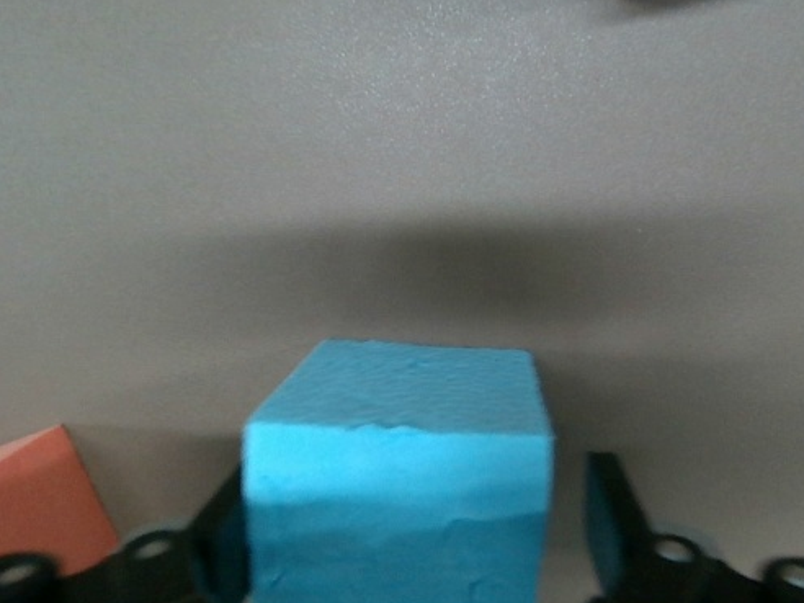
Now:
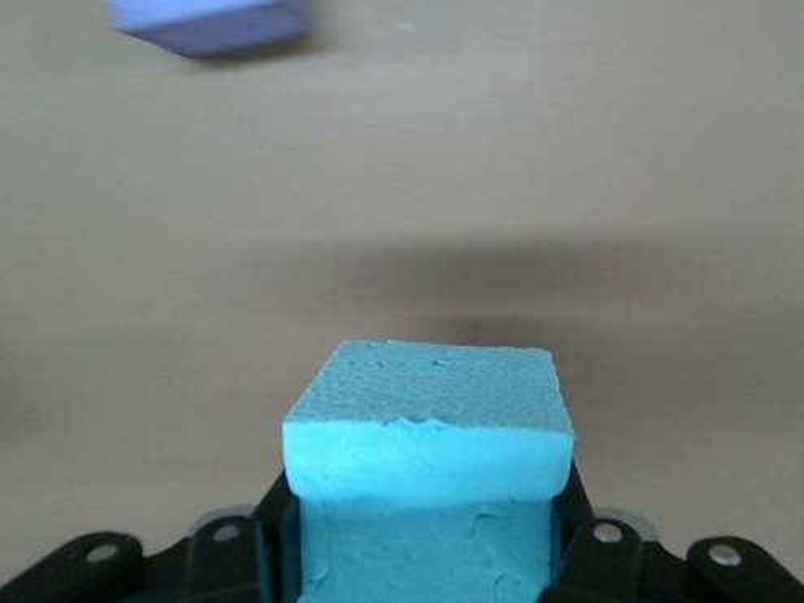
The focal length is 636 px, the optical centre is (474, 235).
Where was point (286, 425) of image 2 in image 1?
moved
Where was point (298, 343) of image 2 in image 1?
[793, 463]
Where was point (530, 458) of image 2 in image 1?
moved
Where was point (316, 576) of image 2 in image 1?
moved
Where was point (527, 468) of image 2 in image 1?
moved
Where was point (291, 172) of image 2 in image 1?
[793, 177]
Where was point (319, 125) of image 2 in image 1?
out of view
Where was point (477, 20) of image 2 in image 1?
out of view
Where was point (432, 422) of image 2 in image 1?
moved
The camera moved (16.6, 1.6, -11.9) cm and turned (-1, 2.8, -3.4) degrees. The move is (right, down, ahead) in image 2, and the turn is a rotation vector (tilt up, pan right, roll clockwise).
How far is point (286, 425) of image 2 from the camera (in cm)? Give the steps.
Same point in image 1: it moved, so can't triangulate
Estimated depth: about 12.4 cm
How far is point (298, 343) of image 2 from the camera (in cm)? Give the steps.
Same point in image 1: (793, 463)
Lens distortion: small
Corrected for the turn = (793, 463) rotated by (1, -2.8, 3.4) degrees = (740, 463)
Shift in x = 740 - 298 = 442 px
Pixels from centre = 740 - 474 = 266 px
Depth = (focal length * move right - pixels from centre * move ahead) / shift = (636 * 16.6 - 266 * (-11.9)) / 442 = (10557.6 - (-3165.4)) / 442 = 13723 / 442 = 31.0 cm
